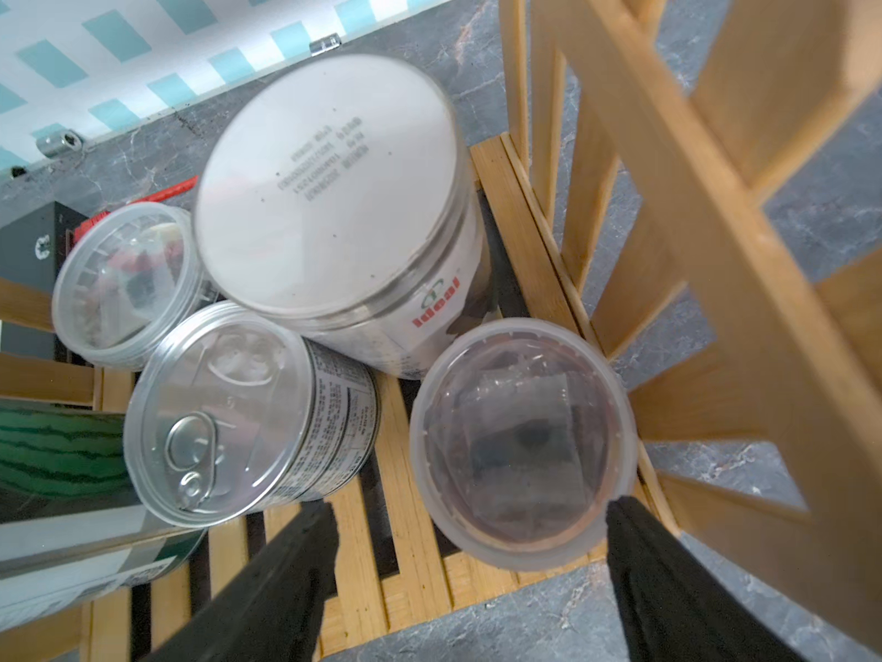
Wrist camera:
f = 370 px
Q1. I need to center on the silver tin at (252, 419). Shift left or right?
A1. Left

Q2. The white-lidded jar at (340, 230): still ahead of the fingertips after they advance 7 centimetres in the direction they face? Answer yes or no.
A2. No

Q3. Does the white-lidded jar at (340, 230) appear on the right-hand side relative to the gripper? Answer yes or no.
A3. No

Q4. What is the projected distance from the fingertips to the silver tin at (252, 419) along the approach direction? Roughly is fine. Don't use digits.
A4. Four centimetres

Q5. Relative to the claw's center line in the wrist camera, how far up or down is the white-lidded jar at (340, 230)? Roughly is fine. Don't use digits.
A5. Up by six centimetres

